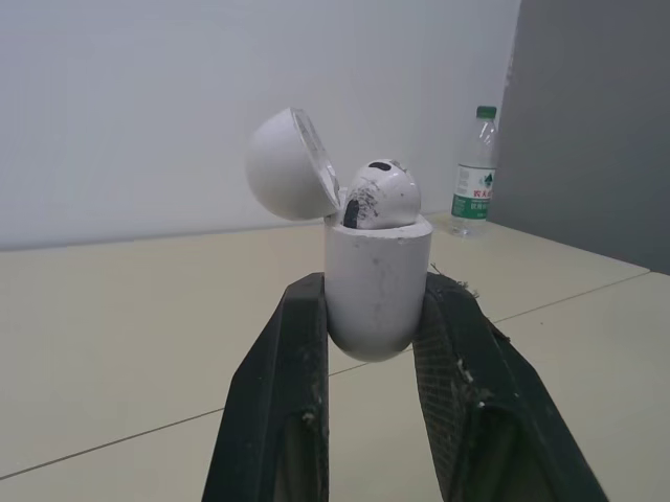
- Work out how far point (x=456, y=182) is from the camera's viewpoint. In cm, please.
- roughly 72.1 cm
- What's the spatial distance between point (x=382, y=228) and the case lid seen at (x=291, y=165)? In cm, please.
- roughly 2.0 cm
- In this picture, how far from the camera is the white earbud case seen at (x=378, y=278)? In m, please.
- roughly 0.074 m
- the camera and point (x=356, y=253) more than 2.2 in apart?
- yes
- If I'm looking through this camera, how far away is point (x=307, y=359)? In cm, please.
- roughly 6.4 cm
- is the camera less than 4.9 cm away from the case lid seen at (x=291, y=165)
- no
